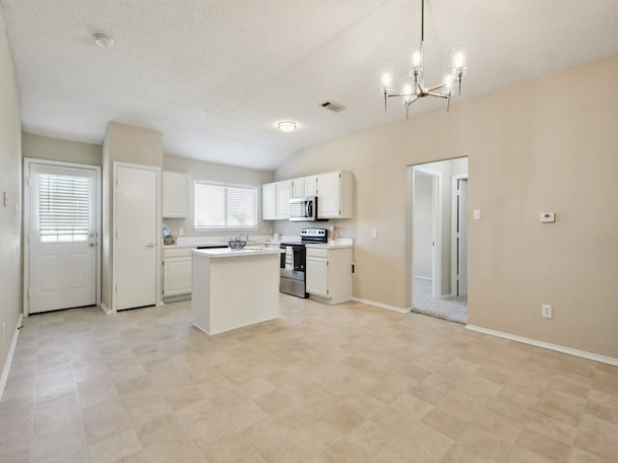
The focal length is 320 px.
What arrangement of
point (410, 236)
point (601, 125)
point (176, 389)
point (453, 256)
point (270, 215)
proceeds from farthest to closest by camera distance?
point (270, 215) → point (453, 256) → point (410, 236) → point (601, 125) → point (176, 389)

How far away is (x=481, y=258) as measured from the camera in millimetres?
3664

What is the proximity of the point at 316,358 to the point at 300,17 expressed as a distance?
111 inches

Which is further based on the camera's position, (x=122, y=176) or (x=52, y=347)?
(x=122, y=176)

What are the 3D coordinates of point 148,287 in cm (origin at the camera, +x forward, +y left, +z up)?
(476, 241, -85)

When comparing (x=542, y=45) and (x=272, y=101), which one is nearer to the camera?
(x=542, y=45)

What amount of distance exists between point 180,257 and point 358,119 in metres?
3.53

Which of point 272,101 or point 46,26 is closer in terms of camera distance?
point 46,26

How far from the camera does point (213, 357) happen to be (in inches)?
115

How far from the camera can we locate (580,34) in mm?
2480

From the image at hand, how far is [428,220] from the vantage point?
7.30 metres

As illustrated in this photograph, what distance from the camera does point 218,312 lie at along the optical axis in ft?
11.8

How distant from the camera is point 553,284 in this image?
3134 millimetres

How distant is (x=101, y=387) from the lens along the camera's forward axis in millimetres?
2418

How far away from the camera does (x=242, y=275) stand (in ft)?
12.4

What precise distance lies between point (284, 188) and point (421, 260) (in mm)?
3645

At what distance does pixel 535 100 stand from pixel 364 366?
124 inches

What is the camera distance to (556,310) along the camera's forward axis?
123 inches

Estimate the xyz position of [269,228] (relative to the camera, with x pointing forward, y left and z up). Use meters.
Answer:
(7.14, 0.89, 0.06)

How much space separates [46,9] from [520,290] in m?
4.79

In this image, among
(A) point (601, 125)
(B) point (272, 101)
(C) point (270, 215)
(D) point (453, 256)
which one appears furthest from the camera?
(C) point (270, 215)

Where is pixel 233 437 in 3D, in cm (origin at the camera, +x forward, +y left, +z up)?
(185, 44, -120)

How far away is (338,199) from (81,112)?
12.0ft
